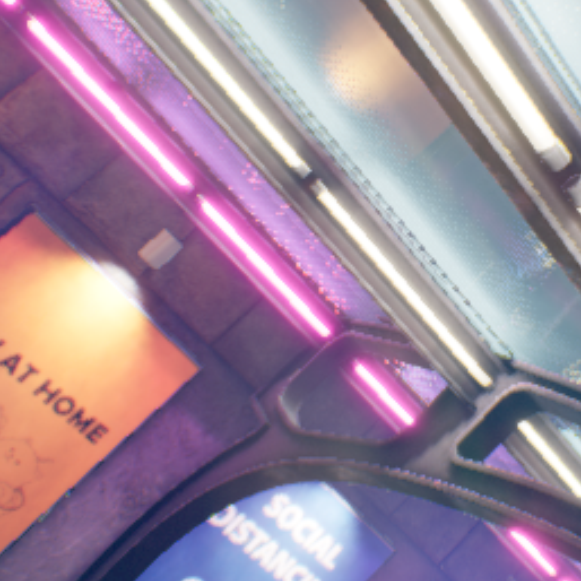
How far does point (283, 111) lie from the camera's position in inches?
196

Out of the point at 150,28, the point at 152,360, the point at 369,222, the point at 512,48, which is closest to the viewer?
the point at 512,48

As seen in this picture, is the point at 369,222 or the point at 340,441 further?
the point at 340,441

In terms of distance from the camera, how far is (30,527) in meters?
9.43

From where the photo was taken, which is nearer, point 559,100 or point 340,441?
point 559,100

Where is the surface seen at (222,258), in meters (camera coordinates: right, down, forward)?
(-0.75, -0.43, 9.23)

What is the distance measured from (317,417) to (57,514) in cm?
322

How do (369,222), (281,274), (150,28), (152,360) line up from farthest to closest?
1. (152,360)
2. (281,274)
3. (369,222)
4. (150,28)

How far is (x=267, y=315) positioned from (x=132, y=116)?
3.04 meters

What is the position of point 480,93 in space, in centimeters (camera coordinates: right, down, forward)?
(65, -67, 234)

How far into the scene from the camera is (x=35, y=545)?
31.5ft

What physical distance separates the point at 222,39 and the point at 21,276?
4853 millimetres

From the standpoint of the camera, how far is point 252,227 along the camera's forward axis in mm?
8143

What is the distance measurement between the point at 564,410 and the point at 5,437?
651cm

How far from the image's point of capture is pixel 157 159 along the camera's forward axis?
7.90 meters

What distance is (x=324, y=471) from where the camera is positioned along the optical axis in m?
6.87

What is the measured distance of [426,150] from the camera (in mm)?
19254

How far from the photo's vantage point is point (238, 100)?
16.0 feet

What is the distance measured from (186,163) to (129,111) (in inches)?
29.8

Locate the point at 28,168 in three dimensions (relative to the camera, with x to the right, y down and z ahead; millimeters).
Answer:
(-2795, -1407, 8648)

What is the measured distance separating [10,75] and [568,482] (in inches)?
278

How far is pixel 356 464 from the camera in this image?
20.7 ft
